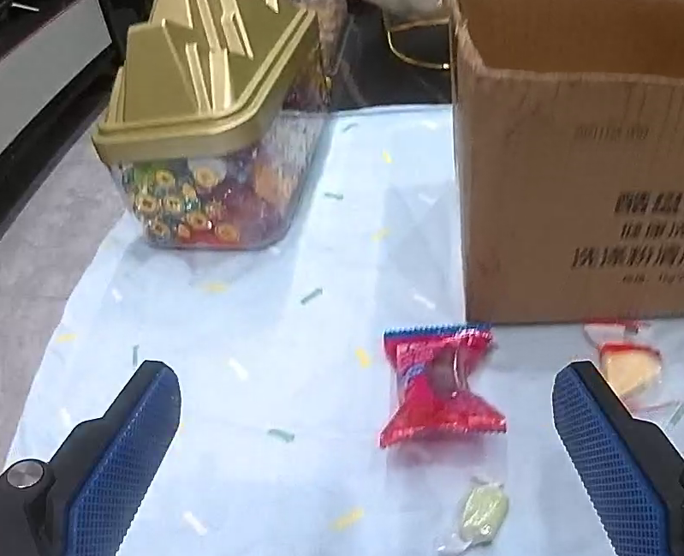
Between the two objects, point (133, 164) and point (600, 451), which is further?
point (133, 164)

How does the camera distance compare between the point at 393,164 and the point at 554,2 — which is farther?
the point at 393,164

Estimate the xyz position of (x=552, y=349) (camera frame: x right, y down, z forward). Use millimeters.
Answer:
(114, 41, 271)

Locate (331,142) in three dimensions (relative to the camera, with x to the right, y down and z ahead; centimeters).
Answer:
(-0.9, -11.5, 44.0)

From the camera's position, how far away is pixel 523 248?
23.9 cm

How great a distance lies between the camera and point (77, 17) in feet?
4.30

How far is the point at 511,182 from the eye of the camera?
212 mm

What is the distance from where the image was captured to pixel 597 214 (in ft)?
0.71

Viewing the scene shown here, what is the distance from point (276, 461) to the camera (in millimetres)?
254

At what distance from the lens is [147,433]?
3.78 inches

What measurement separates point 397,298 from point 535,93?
0.16 m

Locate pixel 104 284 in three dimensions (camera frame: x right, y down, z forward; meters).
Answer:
(-0.173, 0.008, 0.357)

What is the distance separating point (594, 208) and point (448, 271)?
121mm

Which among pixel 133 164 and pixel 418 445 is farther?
pixel 133 164

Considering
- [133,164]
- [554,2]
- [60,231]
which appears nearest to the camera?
[554,2]

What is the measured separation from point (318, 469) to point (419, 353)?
7.6 cm

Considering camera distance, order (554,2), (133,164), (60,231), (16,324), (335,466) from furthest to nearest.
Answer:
(60,231), (16,324), (133,164), (554,2), (335,466)

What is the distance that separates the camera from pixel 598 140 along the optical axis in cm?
19.0

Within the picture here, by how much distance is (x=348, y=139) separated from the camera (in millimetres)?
441

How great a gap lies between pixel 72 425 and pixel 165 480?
0.251ft

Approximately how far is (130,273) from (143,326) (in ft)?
0.18

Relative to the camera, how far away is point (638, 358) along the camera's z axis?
245 mm

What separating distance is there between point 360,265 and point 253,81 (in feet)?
0.45
